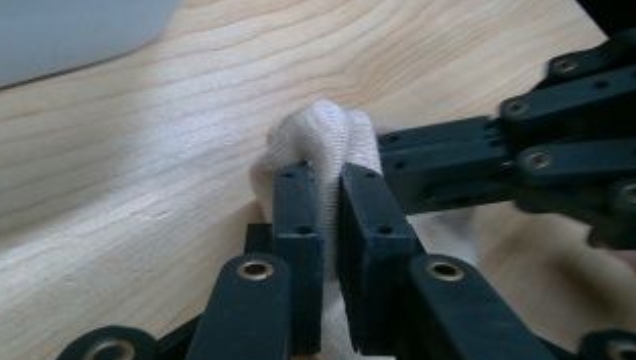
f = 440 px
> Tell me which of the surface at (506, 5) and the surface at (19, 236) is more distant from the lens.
the surface at (506, 5)
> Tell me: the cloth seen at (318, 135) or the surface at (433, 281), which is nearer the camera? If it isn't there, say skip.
the surface at (433, 281)
